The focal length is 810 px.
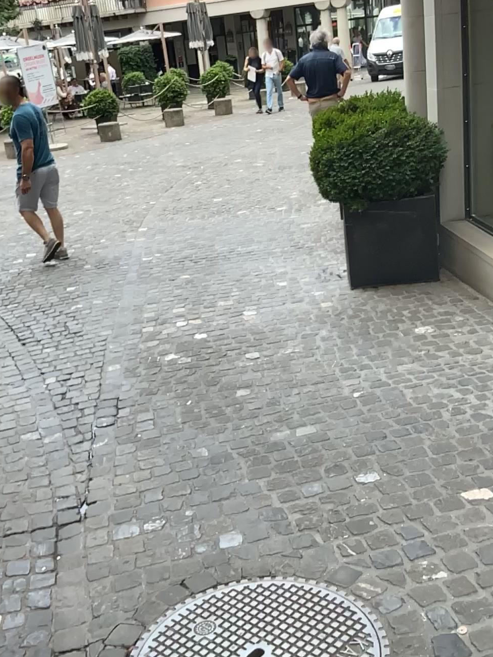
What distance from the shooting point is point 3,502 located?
10.9 ft

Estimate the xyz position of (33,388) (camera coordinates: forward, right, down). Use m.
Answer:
(4.58, -1.20, 0.34)

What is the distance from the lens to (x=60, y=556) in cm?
290

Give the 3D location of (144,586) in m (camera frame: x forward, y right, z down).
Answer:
(2.65, -0.33, 0.84)

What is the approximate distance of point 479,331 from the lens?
176 inches

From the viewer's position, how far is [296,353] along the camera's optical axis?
4501 mm

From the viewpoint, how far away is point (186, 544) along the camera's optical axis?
112 inches

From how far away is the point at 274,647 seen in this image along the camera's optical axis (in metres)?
2.28

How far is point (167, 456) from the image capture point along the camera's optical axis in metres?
3.55

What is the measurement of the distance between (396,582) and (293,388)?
65.4 inches

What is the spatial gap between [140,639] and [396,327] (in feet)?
8.98

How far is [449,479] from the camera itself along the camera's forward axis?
9.81ft

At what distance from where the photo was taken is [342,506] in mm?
2942

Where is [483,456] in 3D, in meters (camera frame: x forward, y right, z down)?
(3.11, 0.91, 0.49)
